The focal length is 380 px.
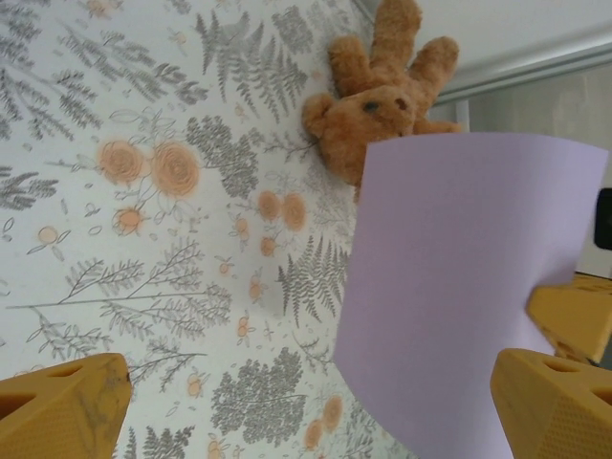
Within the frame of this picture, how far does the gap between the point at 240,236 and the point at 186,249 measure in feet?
0.19

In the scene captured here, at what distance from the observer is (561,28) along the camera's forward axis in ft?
2.15

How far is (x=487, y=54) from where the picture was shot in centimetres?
73.6

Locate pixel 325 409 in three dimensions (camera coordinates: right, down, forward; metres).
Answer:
(0.027, 0.202, 0.421)

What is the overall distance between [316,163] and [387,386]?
0.883ft

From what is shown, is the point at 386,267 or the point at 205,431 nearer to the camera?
the point at 386,267

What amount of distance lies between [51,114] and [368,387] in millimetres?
252

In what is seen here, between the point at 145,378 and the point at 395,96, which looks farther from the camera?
the point at 395,96

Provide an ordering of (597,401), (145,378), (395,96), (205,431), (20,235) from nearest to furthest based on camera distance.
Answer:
1. (597,401)
2. (20,235)
3. (145,378)
4. (205,431)
5. (395,96)

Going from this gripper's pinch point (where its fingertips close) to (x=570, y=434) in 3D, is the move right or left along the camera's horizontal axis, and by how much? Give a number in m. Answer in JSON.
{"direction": "right", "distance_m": 0.047}

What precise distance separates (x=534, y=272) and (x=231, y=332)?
0.23 meters

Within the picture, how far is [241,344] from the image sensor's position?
1.056 ft

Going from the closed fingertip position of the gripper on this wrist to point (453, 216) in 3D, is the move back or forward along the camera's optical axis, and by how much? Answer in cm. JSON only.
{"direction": "forward", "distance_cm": 10.9}

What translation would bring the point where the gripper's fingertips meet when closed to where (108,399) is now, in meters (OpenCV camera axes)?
(-0.047, 0.004, -0.007)

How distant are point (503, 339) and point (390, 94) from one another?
0.29 meters

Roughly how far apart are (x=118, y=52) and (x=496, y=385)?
0.28m

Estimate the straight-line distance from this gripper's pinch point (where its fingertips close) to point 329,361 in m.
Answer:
0.36

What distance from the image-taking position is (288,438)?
365 mm

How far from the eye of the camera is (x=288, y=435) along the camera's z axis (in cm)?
36.5

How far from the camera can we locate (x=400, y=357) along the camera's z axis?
0.22 m

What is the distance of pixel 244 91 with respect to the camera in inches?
13.52

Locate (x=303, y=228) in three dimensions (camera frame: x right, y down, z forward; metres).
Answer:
(0.002, -0.002, 0.407)

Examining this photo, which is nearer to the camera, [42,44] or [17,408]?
[17,408]

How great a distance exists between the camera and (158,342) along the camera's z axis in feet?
0.85

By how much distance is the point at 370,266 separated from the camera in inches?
9.68

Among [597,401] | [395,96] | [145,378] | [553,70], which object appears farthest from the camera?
[553,70]

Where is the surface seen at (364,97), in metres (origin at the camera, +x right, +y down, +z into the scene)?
(0.070, -0.147, 0.418)
